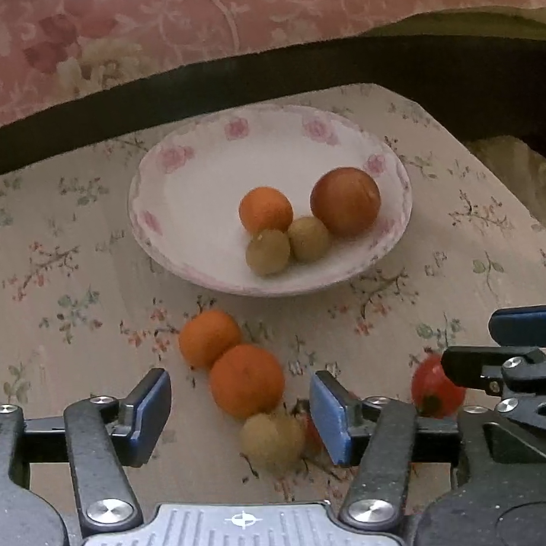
Which way along the image's horizontal axis does the pale round fruit at pixel (268, 250) need to go to meet the red fruit at pixel (437, 397)? Choose left or right.
A. right
B. left
A
In image coordinates, must the pale round fruit at pixel (268, 250) move up or down to reach the red fruit at pixel (437, 397)?
A. down
B. up
A
Does the pale round fruit at pixel (268, 250) have a width below 4 cm?
A. Yes
B. No
A
